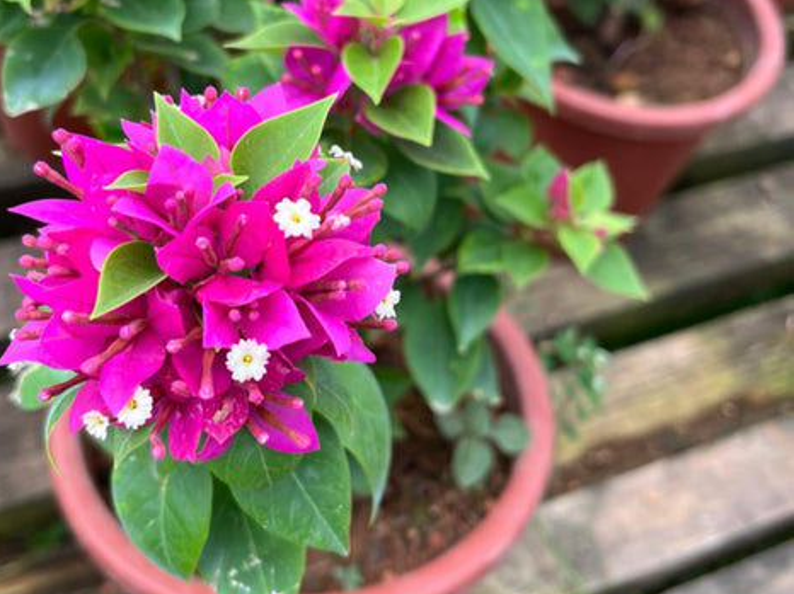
Operator: Work out which of the green leaf at (356, 416) and the pink flower cluster at (201, 290) is closer to the camera.
Robot: the pink flower cluster
Operator: Width of the pink flower cluster at (201, 290) please. (Unit: centimeters)
Robot: 10.3 cm
